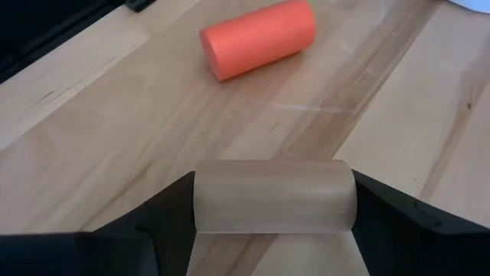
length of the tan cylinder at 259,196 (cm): 6.0
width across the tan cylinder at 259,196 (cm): 2.7
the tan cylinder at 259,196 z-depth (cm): 9.0
